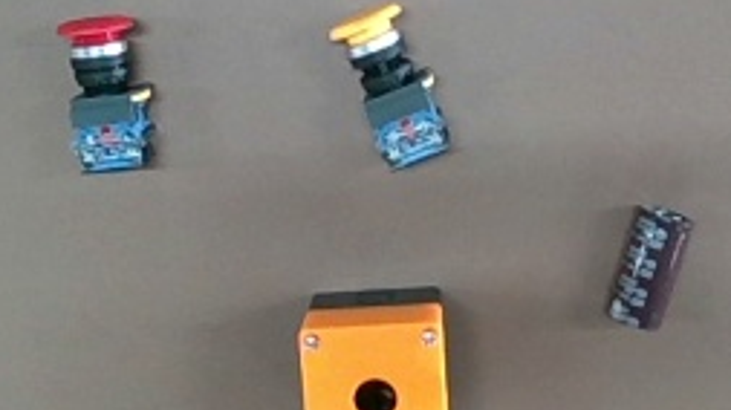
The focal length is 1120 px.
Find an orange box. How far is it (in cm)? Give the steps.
Location: (374, 345)
Endpoints: (301, 386), (445, 377)
Size in pixels = sqrt((445 - 301)**2 + (386 - 377)**2) = 144 px
Actual size ~ 7.3 cm
Depth = focal length * actual size / size in pixels = 1120 * 7.3 / 144 = 56.8 cm
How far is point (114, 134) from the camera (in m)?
0.572
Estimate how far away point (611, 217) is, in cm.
61.0
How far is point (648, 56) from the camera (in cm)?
59.3
